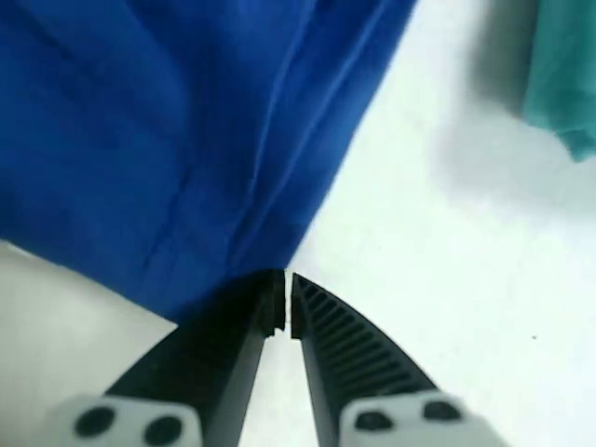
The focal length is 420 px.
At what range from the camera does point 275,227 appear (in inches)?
5.06

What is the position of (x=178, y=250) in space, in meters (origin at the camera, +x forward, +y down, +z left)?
(0.127, 0.008, 0.039)

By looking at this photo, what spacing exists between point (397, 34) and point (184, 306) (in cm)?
10.4

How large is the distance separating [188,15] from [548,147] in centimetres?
11.4

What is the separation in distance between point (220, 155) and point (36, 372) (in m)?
0.090

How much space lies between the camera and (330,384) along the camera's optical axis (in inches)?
3.35

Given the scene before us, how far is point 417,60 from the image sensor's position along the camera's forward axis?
12.7cm

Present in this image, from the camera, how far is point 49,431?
2.66 inches

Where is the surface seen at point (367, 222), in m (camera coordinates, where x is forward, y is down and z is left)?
(0.133, -0.001, -0.019)

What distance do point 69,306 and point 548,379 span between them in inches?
6.30

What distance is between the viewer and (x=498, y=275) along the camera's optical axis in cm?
13.8

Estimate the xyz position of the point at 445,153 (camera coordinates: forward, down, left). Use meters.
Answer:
(0.131, -0.022, -0.043)

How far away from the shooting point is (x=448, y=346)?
14.1 cm

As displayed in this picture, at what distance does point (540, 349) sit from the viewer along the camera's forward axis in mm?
144

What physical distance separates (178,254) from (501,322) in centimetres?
10.7

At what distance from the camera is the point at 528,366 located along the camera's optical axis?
14.4cm

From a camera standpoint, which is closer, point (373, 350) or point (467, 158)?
point (373, 350)

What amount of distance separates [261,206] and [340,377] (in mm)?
58

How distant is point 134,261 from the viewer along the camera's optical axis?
125 millimetres

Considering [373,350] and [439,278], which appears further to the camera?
[439,278]
